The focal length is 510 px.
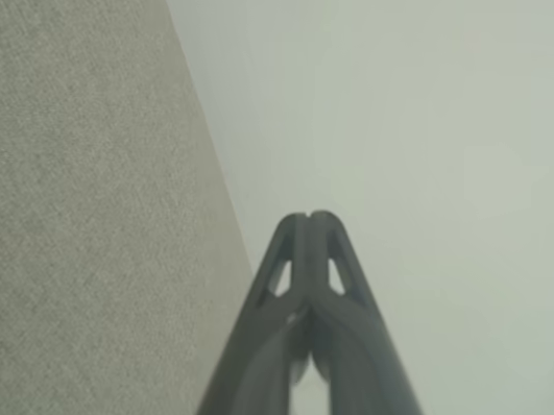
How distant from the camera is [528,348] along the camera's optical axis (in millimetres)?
824

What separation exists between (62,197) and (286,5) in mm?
405

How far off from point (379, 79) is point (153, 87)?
340 millimetres

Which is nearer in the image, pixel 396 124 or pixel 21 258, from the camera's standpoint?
pixel 21 258

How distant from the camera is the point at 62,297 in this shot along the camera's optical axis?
0.228 m

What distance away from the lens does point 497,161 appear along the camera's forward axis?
0.636 m

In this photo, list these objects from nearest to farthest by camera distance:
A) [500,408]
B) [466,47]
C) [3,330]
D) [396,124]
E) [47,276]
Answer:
1. [3,330]
2. [47,276]
3. [466,47]
4. [396,124]
5. [500,408]

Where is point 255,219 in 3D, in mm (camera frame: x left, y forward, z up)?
(31, 741, -16)

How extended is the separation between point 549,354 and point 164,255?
0.757 meters

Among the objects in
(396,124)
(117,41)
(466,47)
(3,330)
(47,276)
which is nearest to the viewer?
(3,330)

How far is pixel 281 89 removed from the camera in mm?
616

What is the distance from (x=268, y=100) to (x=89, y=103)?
386 millimetres

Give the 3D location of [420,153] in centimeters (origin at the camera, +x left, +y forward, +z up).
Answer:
(-18.5, 64.6, 7.1)

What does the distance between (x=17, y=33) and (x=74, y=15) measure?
0.151 ft

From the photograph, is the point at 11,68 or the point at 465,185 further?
the point at 465,185

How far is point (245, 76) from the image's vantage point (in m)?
0.611

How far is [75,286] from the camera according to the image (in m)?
0.236

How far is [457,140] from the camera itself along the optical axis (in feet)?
2.056

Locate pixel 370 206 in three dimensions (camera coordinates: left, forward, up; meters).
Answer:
(-0.130, 0.705, 0.002)

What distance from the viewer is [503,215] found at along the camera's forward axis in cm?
68.4

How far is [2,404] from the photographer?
19.4 centimetres

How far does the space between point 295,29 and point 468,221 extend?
355mm

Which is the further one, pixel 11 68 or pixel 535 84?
pixel 535 84
